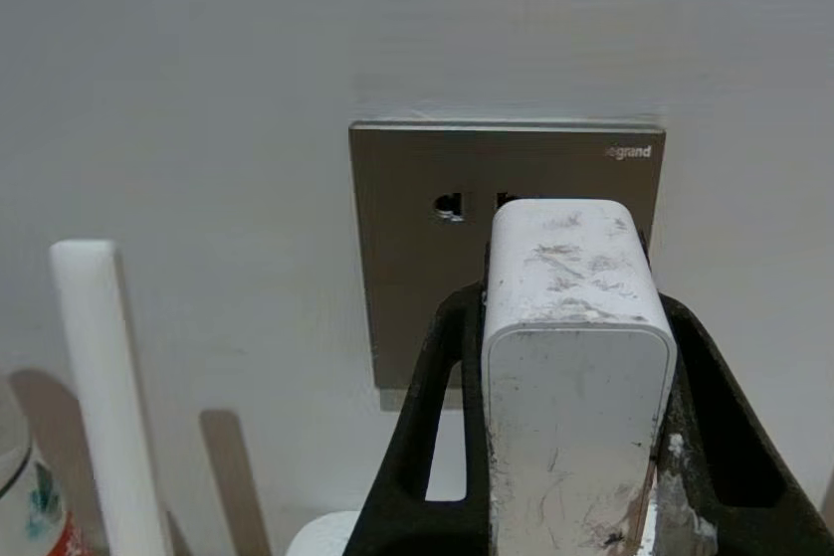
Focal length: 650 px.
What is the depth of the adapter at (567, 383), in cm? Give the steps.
Actual size ≈ 2.9 cm
Edge pixels: (482, 383), (673, 383)
Apparent size = 673 - 482 = 191 px
Depth = focal length * actual size / apparent size = 650 * 2.9 / 191 = 9.9 cm
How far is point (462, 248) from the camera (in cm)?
19.8
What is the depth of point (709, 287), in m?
0.215
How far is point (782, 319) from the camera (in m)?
0.222
